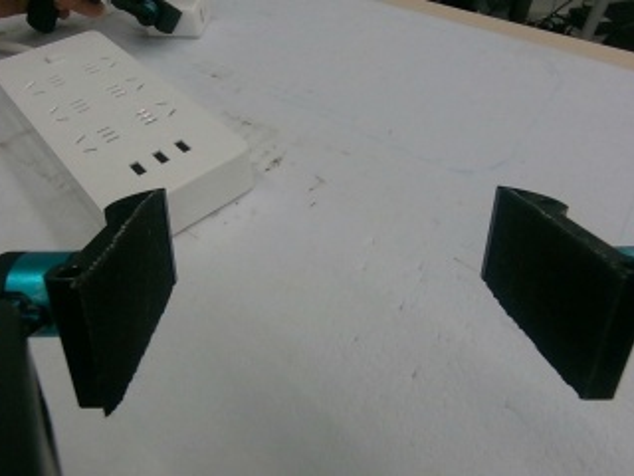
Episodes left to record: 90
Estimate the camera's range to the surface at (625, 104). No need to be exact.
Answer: 13 inches
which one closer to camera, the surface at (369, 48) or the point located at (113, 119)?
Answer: The point located at (113, 119)
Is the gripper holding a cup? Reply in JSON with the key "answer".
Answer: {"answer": "no"}
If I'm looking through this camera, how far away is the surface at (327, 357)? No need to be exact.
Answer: 8 inches
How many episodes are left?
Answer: 90 episodes
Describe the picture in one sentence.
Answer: Two black gripper jaws are open above a scuffed white tabletop, with a white power strip lying at the upper left.
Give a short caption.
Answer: Open gripper over a white table
